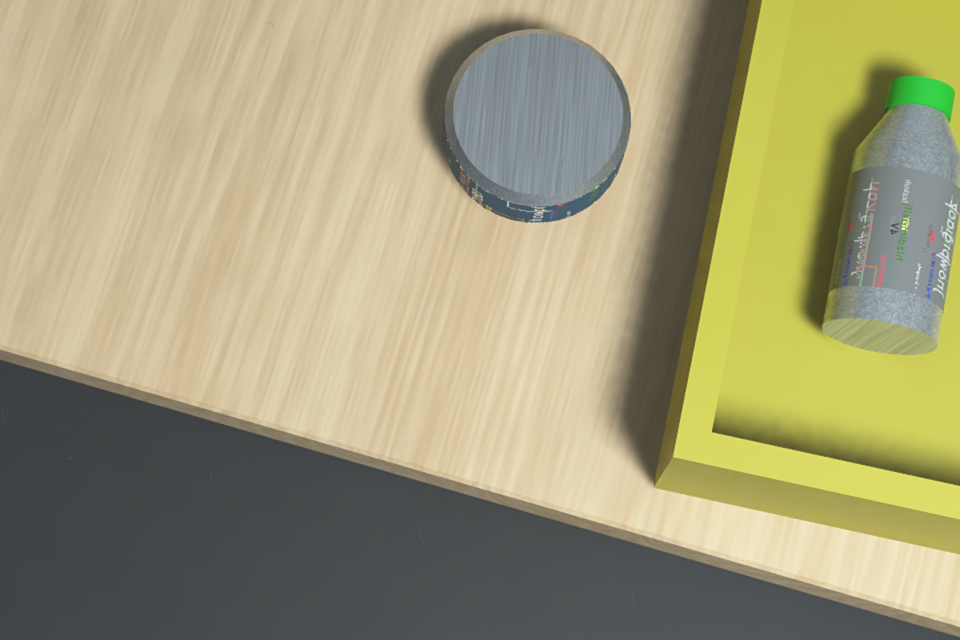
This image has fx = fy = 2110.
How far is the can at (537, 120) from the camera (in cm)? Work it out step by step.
Actual span: about 8.8 cm
Edge pixels: (537, 29), (537, 222)
Span in pixels = 222 - 29 = 193 px
Distance from the camera = focal length * actual span / span in pixels = 2110 * 8.8 / 193 = 96.2 cm
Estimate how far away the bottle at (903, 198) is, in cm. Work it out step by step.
Actual span: about 12.6 cm
Edge pixels: (877, 351), (924, 77)
Span in pixels = sqrt((924 - 877)^2 + (351 - 77)^2) = 278 px
Distance from the camera = focal length * actual span / span in pixels = 2110 * 12.6 / 278 = 95.6 cm
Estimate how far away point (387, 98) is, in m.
0.99
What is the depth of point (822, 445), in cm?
95.2
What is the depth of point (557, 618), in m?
1.65
